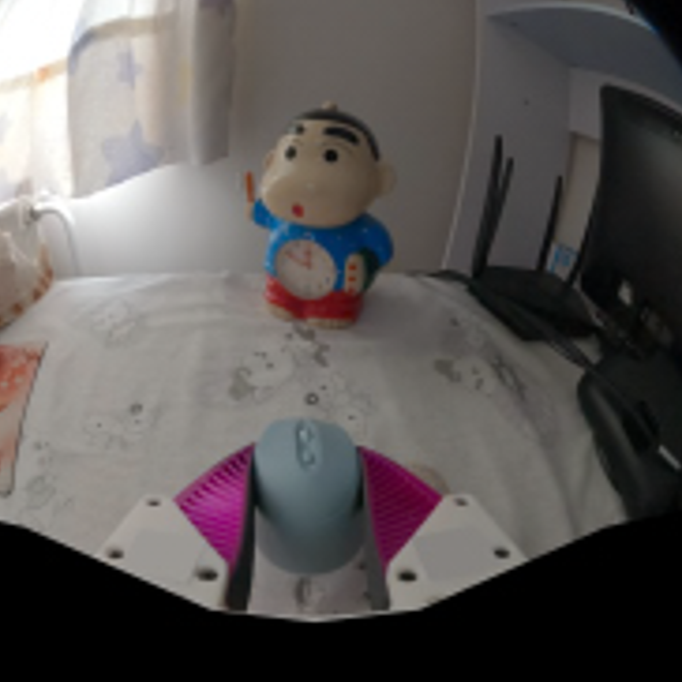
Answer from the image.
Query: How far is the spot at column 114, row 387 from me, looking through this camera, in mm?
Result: It's about 240 mm away.
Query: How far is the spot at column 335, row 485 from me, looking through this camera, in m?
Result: 0.117 m from the camera.
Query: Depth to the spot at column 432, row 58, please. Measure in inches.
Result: 16.5 in or so.
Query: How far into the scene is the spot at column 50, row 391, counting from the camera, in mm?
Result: Roughly 215 mm from the viewpoint.
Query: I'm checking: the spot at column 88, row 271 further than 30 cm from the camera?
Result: yes
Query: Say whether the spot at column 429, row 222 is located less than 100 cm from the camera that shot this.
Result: yes
